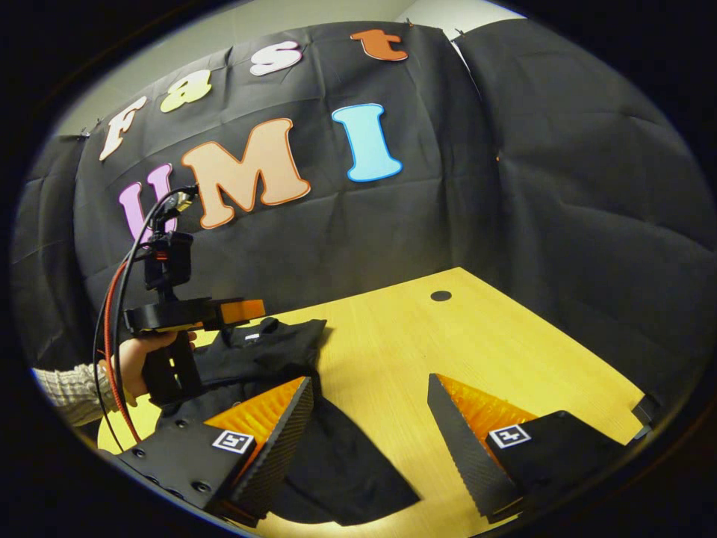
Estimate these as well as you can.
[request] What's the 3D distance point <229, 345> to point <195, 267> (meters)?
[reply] 0.373
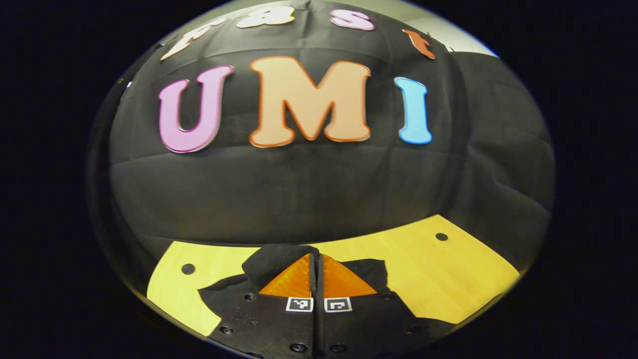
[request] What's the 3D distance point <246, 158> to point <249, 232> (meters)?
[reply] 0.247
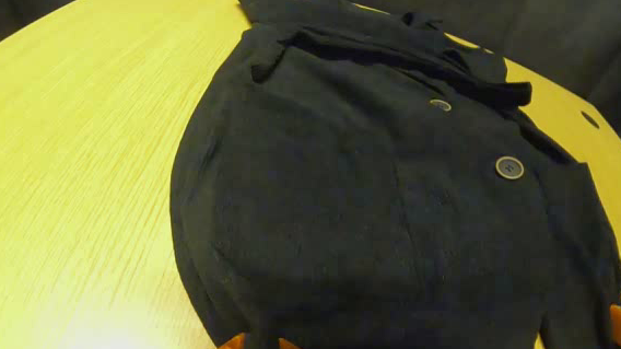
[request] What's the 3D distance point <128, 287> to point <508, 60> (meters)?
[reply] 0.736
